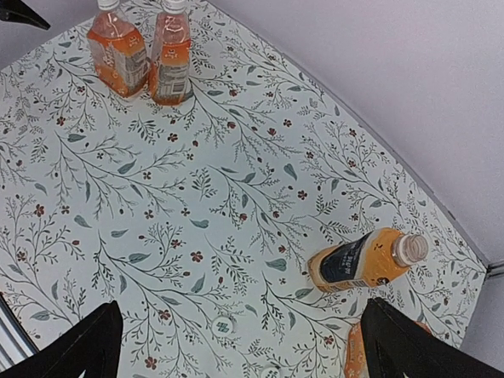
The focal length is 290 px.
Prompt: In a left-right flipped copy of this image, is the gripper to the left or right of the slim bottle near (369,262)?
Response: right

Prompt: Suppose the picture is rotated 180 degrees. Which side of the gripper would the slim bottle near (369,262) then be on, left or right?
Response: left

